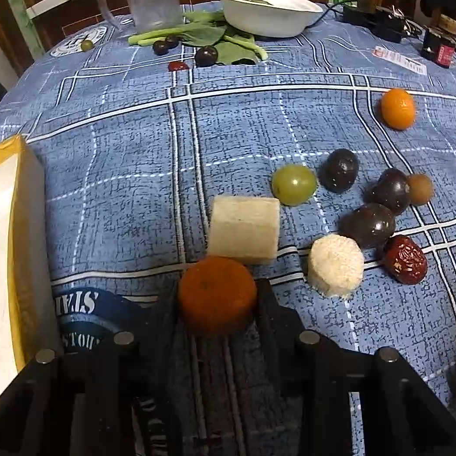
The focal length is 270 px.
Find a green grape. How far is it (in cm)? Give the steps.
Location: (294, 183)
Edges: (277, 170), (309, 197)
Span in the image = √((309 - 277)² + (197 - 170)²) = 42 px
Physical span ≈ 2.4 cm
Depth = focal length × physical span / span in the image = 270 × 2.4 / 42 = 15.4 cm
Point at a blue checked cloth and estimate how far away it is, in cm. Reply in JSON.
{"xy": [136, 144], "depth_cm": 20.1}
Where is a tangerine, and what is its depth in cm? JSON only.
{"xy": [397, 108], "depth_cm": 16.9}
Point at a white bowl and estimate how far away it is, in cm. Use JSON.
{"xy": [288, 14], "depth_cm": 24.2}
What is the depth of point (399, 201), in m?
0.128
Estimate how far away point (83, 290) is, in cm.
13.3
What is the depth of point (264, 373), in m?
0.104
